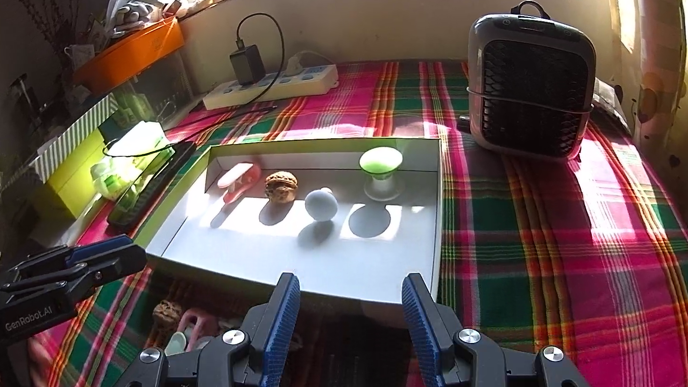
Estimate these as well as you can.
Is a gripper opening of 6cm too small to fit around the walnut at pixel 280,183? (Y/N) N.
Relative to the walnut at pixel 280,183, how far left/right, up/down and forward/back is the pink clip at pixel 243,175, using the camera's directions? Left by 4.3cm, then up by 1.1cm, then forward by 2.6cm.
